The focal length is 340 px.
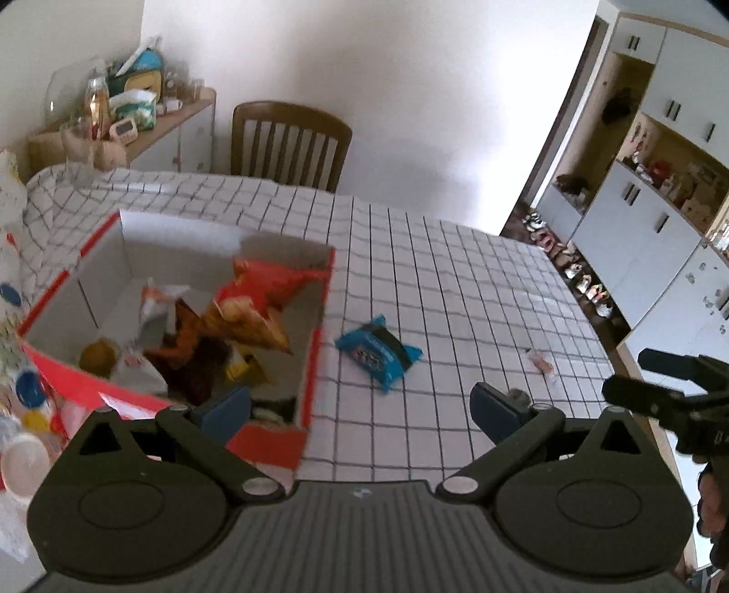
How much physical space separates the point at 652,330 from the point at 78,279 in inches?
96.56

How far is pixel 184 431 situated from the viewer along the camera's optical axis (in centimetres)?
7.8

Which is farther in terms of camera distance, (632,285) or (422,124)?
(632,285)

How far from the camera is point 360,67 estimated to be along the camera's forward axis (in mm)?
963

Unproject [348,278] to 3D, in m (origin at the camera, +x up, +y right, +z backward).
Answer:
(0.034, -0.017, -0.491)

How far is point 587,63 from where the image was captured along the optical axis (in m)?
1.904

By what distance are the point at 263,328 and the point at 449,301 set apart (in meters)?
0.321

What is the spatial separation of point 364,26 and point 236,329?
110.3 cm

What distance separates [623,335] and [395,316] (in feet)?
7.327

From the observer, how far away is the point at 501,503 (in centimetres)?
5.1

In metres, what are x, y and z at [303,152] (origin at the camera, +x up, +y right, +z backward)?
(0.543, -0.205, -1.139)

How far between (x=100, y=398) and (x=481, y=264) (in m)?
0.616

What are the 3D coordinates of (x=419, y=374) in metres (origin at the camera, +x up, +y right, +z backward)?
(-0.087, 0.072, -0.402)

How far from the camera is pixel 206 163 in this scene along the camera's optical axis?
109.3cm

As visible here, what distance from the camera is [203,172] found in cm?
109.7

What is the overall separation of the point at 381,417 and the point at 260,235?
23.5 cm

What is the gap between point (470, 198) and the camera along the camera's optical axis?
1.338 m

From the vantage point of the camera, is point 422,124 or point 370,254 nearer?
point 370,254

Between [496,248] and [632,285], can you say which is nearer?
[496,248]

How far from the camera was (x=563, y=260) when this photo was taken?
7.682ft

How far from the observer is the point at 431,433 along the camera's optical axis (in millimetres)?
347

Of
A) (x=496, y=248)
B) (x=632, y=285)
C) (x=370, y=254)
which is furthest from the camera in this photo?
(x=632, y=285)

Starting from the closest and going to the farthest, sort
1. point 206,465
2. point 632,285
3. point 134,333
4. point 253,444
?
point 206,465
point 253,444
point 134,333
point 632,285
